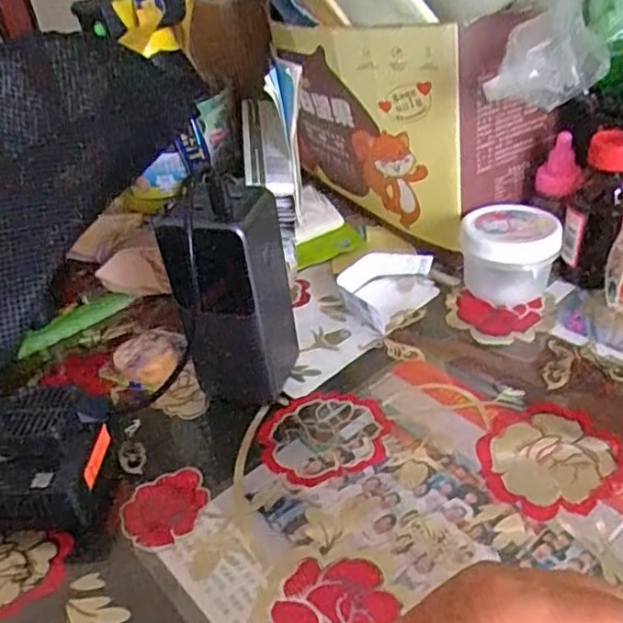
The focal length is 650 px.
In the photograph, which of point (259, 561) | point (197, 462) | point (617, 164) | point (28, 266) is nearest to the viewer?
point (259, 561)

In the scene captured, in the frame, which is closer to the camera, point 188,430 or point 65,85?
point 188,430

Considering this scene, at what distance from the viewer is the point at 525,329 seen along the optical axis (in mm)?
439

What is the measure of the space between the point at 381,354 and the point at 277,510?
0.445ft

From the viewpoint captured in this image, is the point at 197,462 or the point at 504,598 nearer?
the point at 504,598

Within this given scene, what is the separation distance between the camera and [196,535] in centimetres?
33.6

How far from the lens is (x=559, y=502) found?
0.330 meters

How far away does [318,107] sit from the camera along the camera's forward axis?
0.512 meters

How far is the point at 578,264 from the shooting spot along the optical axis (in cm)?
46.5

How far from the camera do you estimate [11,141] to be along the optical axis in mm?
529

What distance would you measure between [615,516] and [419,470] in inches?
3.86

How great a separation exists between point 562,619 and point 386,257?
12.71 inches

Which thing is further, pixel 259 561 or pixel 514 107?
pixel 514 107

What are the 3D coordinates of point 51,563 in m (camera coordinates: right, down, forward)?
(-0.132, 0.129, 0.331)

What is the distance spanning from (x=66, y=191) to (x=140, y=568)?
0.375 meters

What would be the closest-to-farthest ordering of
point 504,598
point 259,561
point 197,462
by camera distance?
point 504,598
point 259,561
point 197,462

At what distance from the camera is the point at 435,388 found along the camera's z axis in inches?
15.91

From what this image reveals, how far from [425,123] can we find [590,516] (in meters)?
0.271

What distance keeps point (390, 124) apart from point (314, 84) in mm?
77

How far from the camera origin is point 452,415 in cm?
38.5

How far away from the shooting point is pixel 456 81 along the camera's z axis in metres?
0.424

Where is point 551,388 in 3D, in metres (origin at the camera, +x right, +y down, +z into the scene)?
(0.146, 0.047, 0.395)

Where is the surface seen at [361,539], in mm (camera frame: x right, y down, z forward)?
(25, 114, 325)
